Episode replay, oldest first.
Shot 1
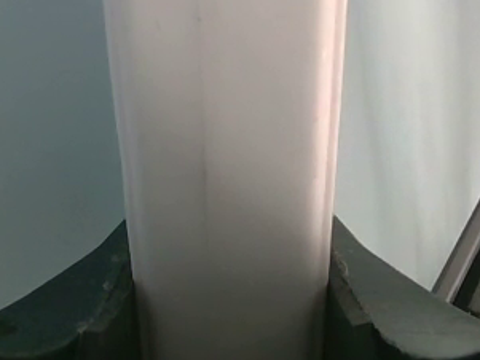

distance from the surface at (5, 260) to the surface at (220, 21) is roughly 8.7 cm
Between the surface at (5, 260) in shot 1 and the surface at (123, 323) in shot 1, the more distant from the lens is the surface at (5, 260) in shot 1.
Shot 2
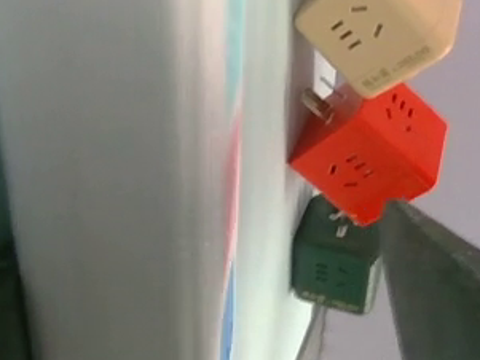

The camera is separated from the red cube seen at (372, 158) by 33.6 cm.
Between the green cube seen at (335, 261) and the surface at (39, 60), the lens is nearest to the surface at (39, 60).
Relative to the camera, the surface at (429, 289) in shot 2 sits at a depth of 11.0 cm.
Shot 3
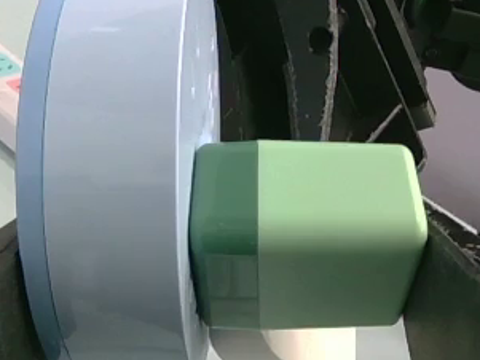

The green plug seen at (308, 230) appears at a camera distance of 11.9 cm.
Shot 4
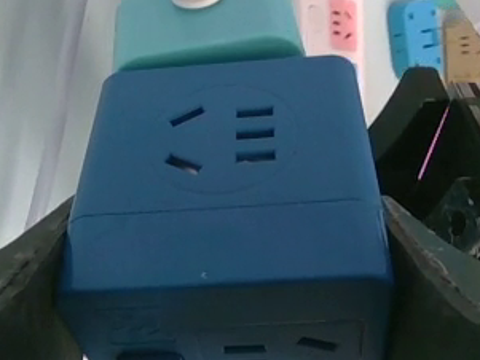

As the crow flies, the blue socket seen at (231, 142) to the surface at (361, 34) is 31.4 cm.
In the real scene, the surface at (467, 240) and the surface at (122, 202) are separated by 11.2 cm, point to point.
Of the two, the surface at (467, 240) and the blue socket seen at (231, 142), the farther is the surface at (467, 240).
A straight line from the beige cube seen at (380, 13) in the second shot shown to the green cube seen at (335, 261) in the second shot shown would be 18.5 cm long.
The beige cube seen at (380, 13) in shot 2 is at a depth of 28.6 cm.
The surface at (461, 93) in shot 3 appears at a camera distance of 75.9 cm.
